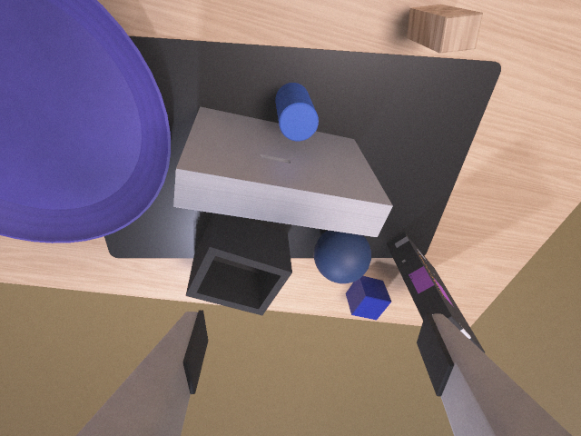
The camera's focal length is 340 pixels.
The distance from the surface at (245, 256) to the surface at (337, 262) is 0.084 m.
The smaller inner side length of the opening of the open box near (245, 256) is 0.050 m.
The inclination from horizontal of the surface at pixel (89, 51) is 0 degrees.
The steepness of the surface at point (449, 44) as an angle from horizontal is 0 degrees.
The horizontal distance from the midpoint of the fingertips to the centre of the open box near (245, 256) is 0.135 m.
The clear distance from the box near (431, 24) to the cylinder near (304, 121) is 0.083 m.
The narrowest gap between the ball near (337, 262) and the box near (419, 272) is 0.029 m.
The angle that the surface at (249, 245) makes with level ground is 90 degrees.
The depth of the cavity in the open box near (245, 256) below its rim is 0.049 m.
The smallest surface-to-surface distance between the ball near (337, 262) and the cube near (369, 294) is 0.039 m.
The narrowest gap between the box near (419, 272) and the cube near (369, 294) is 0.033 m.
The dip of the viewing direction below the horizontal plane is 54 degrees.
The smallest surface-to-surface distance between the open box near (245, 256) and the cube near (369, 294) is 0.105 m.
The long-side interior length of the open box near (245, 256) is 0.063 m.
